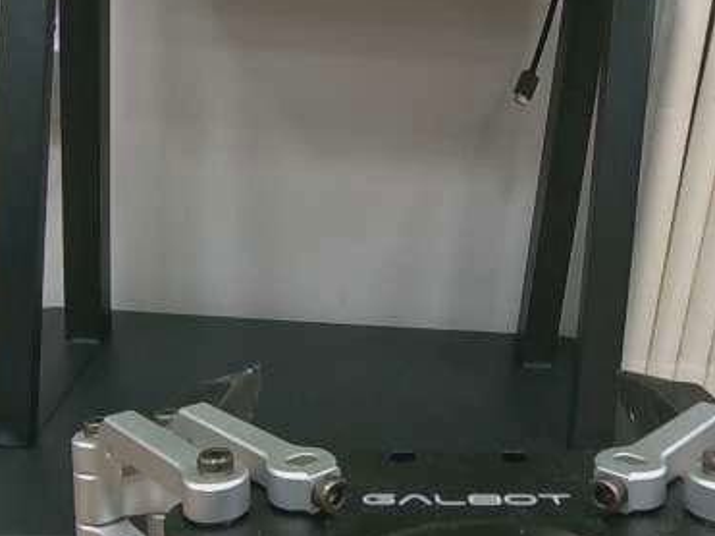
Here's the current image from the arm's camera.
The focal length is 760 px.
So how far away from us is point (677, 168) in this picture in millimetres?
About 793 millimetres.
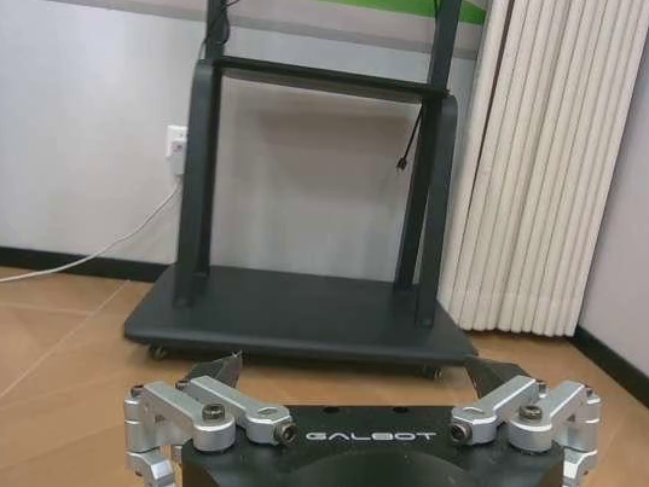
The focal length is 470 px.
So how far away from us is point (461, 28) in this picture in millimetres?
About 1202 millimetres.
